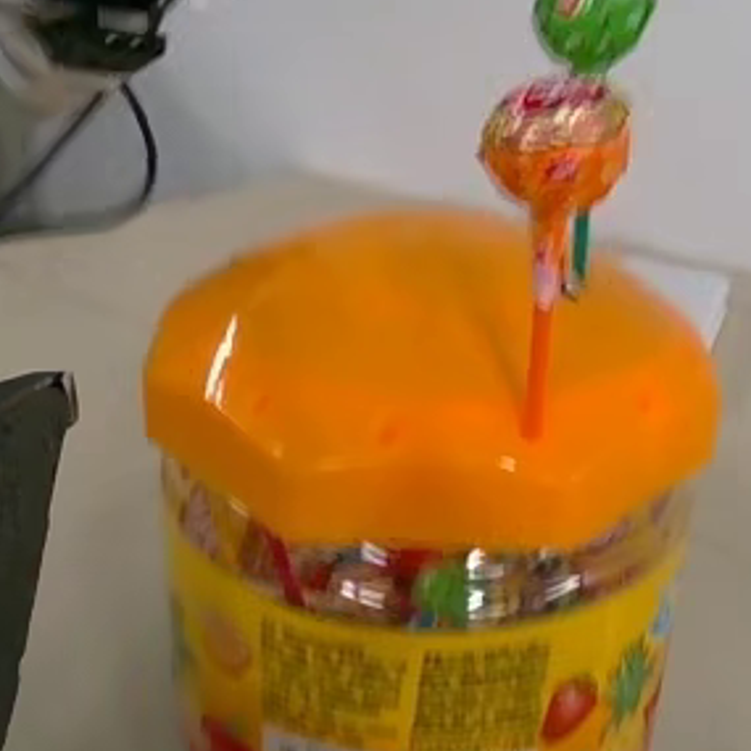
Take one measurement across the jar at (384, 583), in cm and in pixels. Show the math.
True size ~ 10.1 cm
Edge pixels: (172, 583), (673, 583)
Size in the image = 673 - 172 = 501 px
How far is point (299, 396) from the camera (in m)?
0.189
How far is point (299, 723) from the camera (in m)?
0.199
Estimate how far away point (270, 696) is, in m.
0.200
